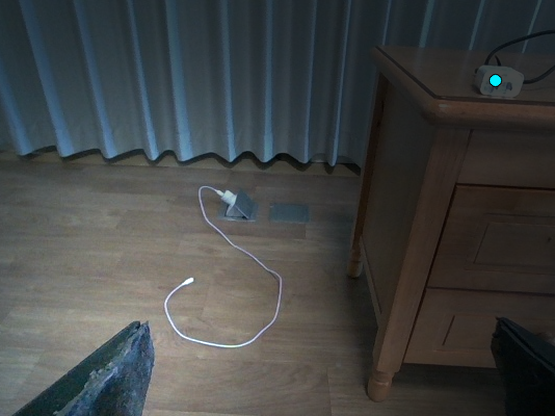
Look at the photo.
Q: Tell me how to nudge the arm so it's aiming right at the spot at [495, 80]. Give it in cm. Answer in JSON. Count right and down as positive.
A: {"right_cm": 21.3, "down_cm": -1.5}
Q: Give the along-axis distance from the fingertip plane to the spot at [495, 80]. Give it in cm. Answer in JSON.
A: {"answer_cm": 36.8}
